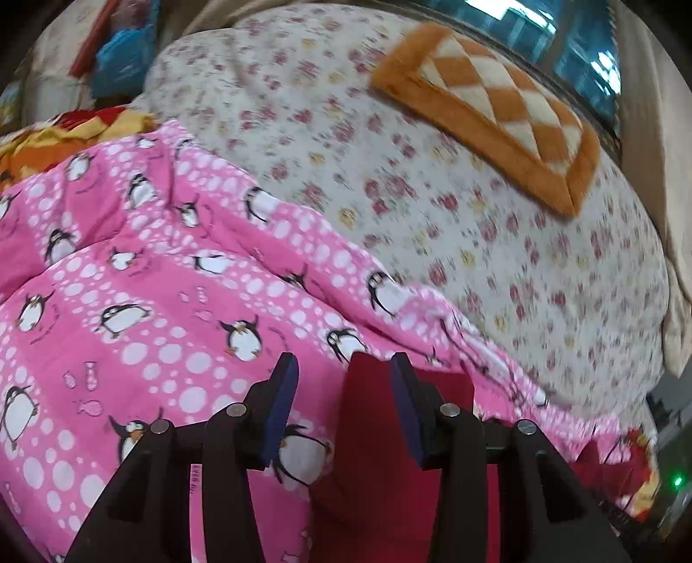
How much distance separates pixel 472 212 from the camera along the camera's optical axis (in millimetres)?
345

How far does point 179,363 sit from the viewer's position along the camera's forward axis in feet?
0.573

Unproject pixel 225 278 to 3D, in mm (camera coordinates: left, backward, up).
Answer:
(138, -282, 14)

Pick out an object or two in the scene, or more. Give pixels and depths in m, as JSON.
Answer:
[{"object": "quilt", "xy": [151, 303], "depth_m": 0.201}, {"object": "red garment", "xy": [372, 433], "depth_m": 0.191}, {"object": "floral bedsheet", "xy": [432, 195], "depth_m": 0.343}]

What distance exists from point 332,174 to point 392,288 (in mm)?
181

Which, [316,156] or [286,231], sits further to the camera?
[316,156]

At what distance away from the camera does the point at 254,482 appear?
0.132m

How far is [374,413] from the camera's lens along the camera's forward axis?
207mm

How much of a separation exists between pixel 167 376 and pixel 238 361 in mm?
64

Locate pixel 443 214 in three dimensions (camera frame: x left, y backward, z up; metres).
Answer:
(-0.134, -0.344, 0.106)

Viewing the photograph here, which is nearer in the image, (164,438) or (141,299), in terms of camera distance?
(164,438)

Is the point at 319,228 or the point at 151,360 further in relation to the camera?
the point at 319,228

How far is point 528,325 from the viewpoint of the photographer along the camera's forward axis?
339 millimetres

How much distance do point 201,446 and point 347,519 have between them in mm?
129

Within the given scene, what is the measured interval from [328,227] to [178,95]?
1.444 ft

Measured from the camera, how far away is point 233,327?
233mm

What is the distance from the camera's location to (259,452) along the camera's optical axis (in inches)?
2.49

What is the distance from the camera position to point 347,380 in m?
0.229
